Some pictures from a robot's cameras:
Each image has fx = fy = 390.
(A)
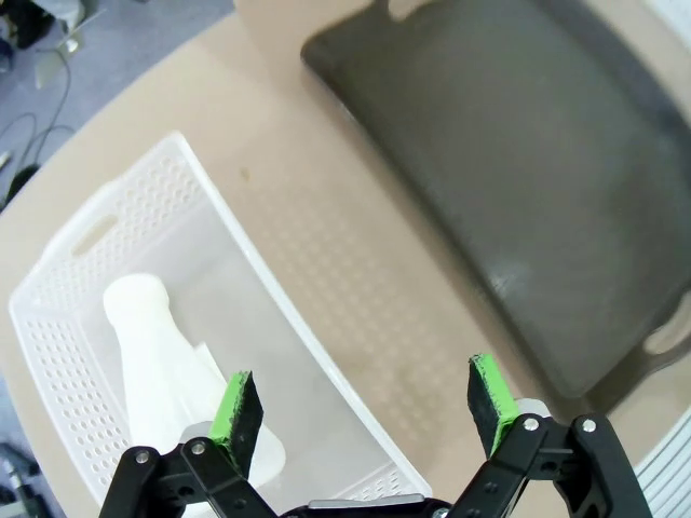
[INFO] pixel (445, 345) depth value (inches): 11
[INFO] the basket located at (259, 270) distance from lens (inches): 9
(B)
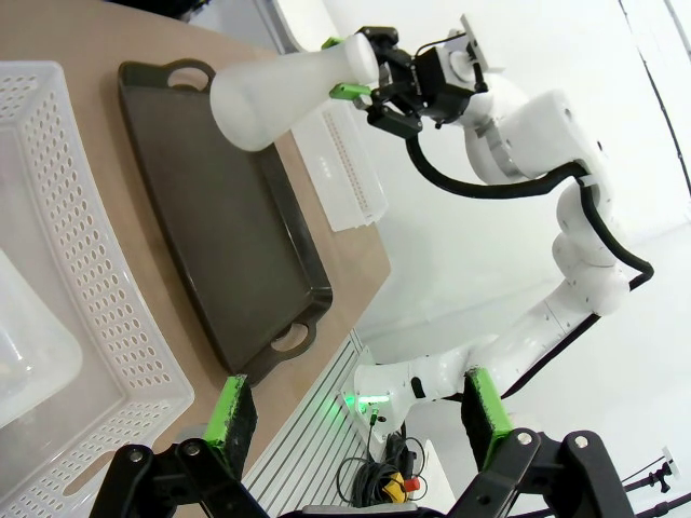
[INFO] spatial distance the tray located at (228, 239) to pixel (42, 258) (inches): 10
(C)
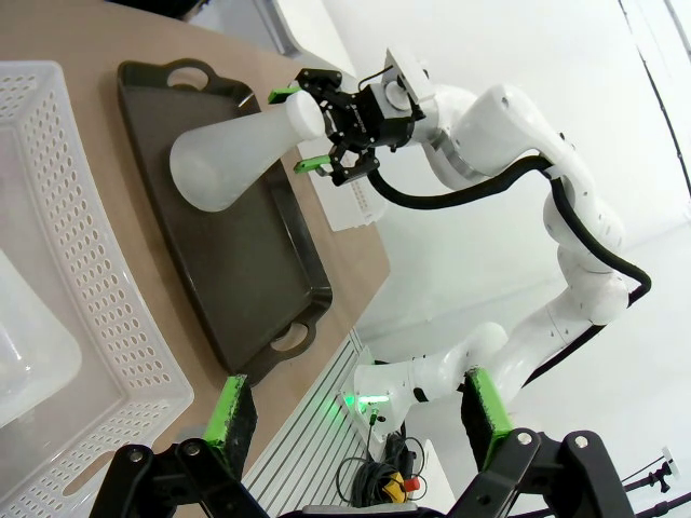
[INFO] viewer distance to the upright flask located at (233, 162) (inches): 15
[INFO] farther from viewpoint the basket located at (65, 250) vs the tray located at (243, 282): tray
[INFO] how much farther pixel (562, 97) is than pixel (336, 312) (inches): 25
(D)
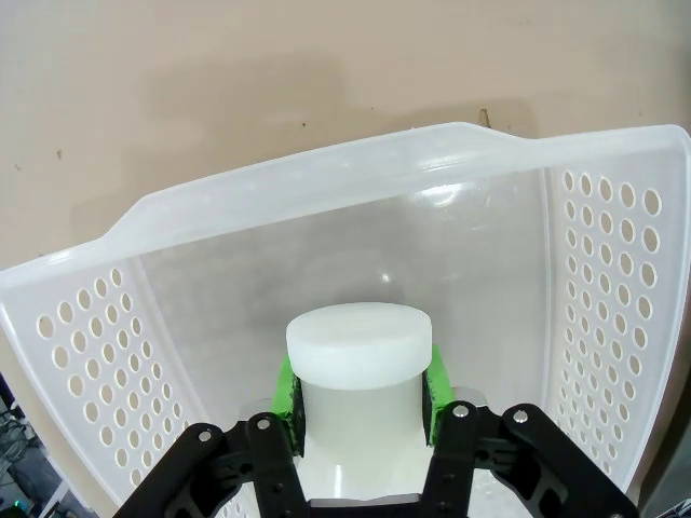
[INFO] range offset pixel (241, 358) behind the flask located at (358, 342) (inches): 2
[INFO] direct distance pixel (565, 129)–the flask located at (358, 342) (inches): 5
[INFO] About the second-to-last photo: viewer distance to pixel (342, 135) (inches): 18
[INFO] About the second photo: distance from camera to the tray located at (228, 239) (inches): 19
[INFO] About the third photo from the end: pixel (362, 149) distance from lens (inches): 35
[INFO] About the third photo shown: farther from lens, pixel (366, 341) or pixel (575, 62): pixel (366, 341)
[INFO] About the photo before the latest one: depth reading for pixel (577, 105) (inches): 52
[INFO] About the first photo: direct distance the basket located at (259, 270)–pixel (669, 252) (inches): 13
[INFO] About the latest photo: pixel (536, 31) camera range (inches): 5
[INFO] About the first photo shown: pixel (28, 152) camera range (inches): 56
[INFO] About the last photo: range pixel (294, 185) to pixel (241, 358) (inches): 5
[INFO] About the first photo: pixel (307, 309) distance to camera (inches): 11
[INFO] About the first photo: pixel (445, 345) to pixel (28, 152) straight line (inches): 83
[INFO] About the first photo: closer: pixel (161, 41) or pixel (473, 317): pixel (473, 317)
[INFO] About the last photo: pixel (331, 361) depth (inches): 5
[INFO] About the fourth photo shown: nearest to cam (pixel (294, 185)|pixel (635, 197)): pixel (294, 185)
